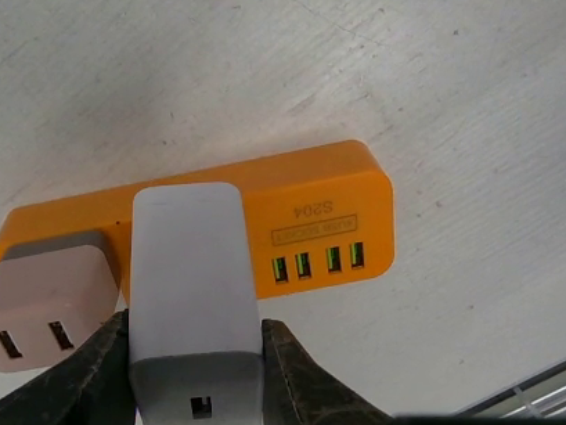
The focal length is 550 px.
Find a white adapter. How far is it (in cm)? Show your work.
Pixel: (195, 326)
Endpoints: (129, 320), (258, 314)
Size in pixels = √((258 − 129)² + (320 − 314)²) = 129 px
Physical size ≈ 3.0 cm
Depth = focal length × physical size / size in pixels = 550 × 3.0 / 129 = 12.8 cm
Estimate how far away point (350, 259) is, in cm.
21.8
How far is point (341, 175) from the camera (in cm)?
19.9
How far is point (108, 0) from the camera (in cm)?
18.9
